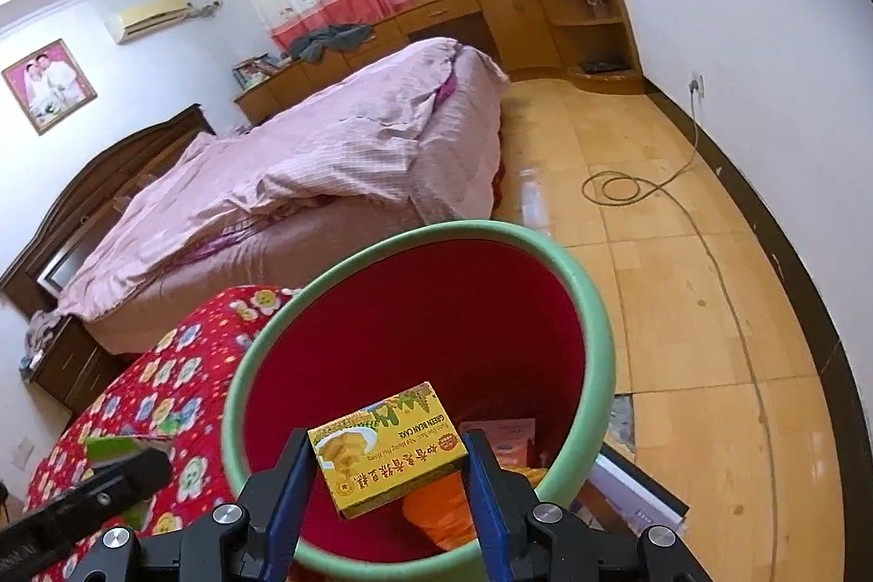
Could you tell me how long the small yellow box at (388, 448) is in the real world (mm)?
40 mm
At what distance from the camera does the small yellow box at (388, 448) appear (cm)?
10.9 cm
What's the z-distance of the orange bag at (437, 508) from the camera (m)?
0.347 m
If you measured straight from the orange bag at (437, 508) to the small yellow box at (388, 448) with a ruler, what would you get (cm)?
27.6 cm
